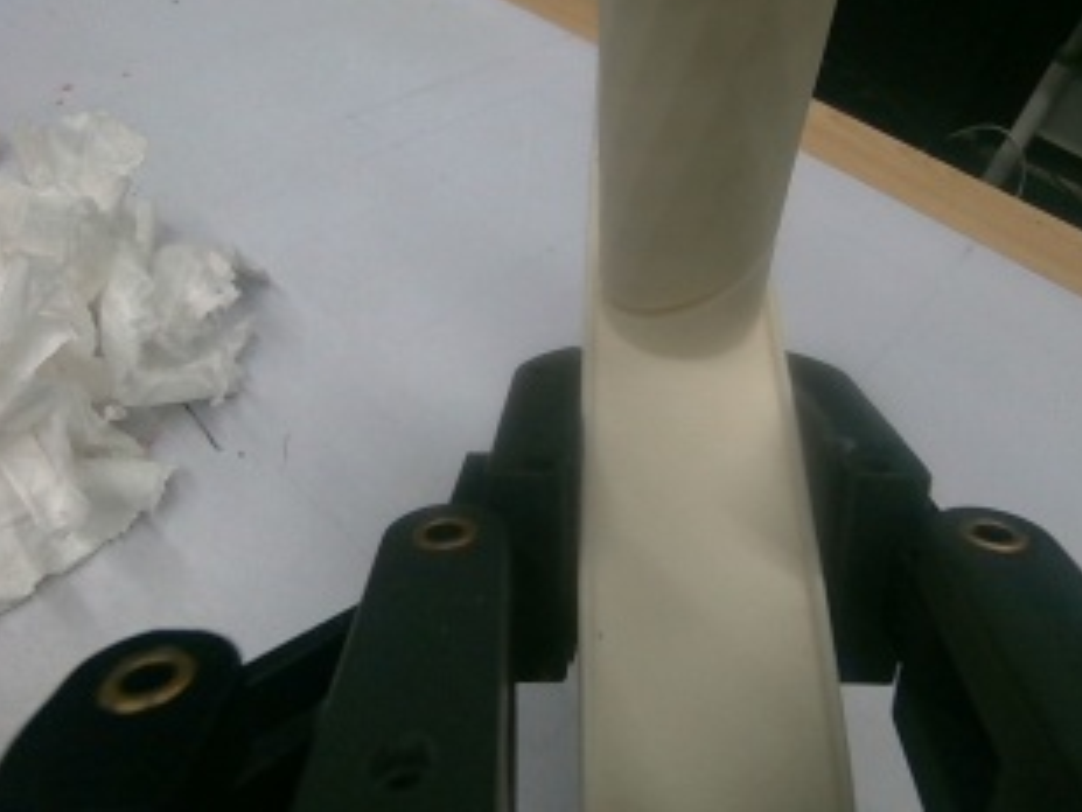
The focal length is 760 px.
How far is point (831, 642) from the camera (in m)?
0.076
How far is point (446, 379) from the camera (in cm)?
23.9
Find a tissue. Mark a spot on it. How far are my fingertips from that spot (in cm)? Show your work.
Where the fingertips would meet: pixel (671, 436), depth ≈ 11.2 cm
Tissue: pixel (54, 323), depth ≈ 16.9 cm
Forward = object depth - fingertip depth = 16.9 - 11.2 = 5.7 cm
Right of the fingertips ≈ -13.3 cm
Down from the fingertips ≈ -2.2 cm
Distance = √(forward² + right² + down²) = √(5.7² + (-13.3)² + (-2.2)²) = 14.6 cm
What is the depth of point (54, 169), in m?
0.194
